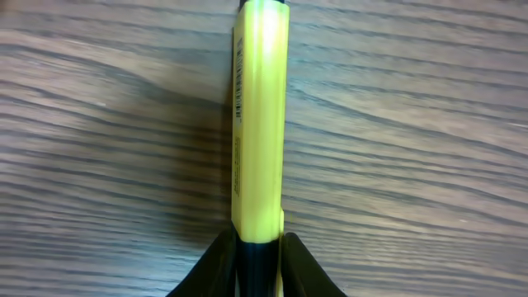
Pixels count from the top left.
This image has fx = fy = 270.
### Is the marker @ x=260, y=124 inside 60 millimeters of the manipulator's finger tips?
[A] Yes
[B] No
[A]

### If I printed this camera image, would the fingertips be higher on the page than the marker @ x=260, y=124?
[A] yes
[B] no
[B]

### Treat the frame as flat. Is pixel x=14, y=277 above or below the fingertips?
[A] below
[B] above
[A]

